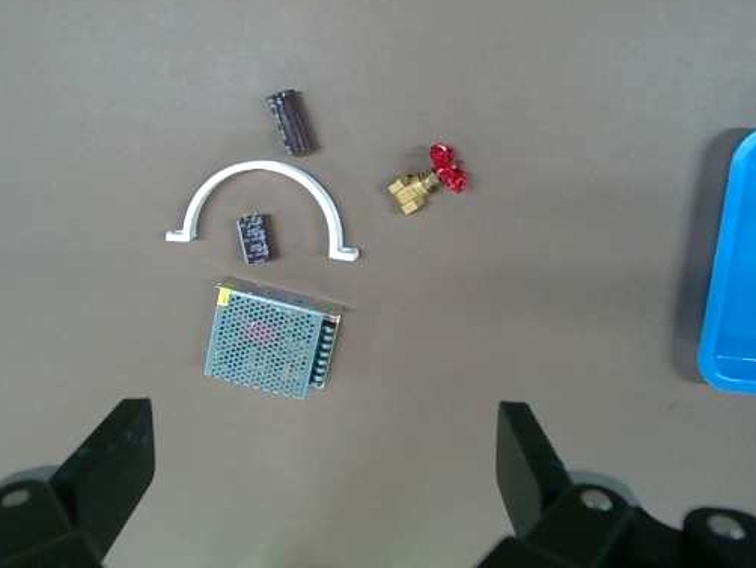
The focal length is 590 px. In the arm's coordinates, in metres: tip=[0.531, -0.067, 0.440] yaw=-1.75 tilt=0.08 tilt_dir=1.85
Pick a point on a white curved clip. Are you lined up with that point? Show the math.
White curved clip: at (342, 252)
Going straight down, the gripper lands at: (384, 218)
Gap right in the picture ≈ -0.042 m
Gap up in the picture ≈ -0.031 m
Picture right, in the arm's axes = (cos(yaw), sin(yaw)) = (cos(-1.75), sin(-1.75)) = (-0.178, -0.984)
Picture up, in the arm's axes = (-sin(yaw), cos(yaw)) = (0.984, -0.178)
Move = gap right · picture right + gap up · picture up = -0.042 · (-0.178, -0.984) + (-0.031) · (0.984, -0.178) = (-0.023, 0.047) m
New position = tip + move = (0.531, -0.067) + (-0.023, 0.047) = (0.508, -0.020) m
Length of the move = √((-0.023)² + 0.047²) = 0.052 m
Lined up (within 0.02 m)? 0.052 ≥ 0.02, so no
